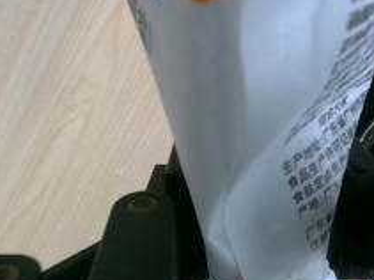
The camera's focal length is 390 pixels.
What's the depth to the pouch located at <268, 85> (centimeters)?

5.6 centimetres.

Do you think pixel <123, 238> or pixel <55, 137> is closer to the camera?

pixel <123, 238>

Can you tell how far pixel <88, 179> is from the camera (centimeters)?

It's about 34.9 centimetres away.

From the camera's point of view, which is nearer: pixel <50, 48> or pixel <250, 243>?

It looks like pixel <250, 243> is nearer.

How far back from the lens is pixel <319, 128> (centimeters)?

It's 6.6 centimetres away.

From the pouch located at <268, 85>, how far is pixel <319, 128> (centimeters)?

Roughly 1.7 centimetres.

